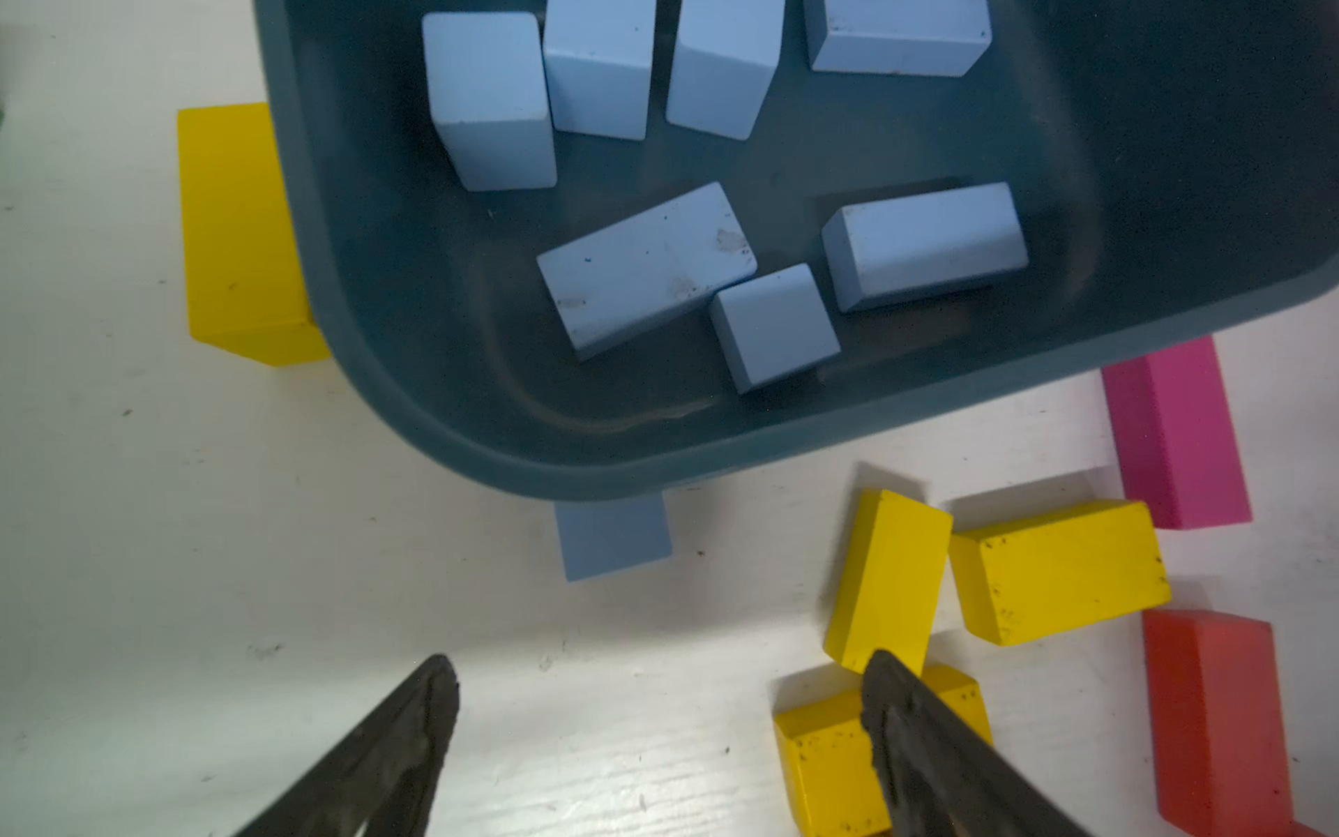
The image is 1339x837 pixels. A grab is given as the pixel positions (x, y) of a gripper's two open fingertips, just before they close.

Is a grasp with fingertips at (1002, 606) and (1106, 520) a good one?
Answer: No

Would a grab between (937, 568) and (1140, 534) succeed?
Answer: No

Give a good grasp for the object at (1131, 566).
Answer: [[1024, 478], [1066, 654]]

